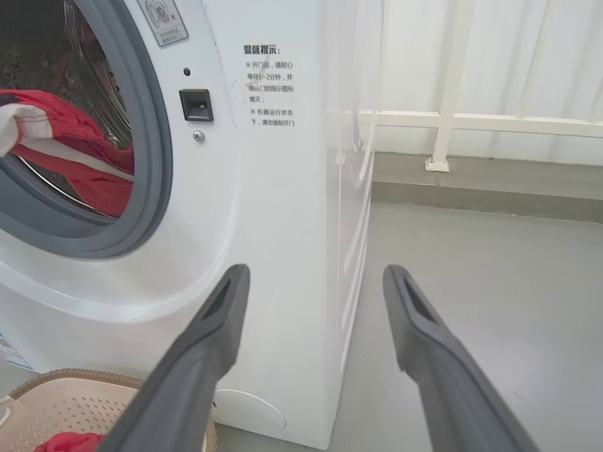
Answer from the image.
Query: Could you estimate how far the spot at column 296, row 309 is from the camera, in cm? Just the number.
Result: 30.2
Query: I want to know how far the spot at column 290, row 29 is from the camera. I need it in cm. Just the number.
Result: 19.1
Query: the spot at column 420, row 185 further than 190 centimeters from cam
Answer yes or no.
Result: no
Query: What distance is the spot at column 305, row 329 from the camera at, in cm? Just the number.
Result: 31.3
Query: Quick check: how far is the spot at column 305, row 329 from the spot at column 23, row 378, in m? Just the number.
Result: 0.619
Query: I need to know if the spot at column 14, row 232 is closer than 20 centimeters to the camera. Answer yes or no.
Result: no
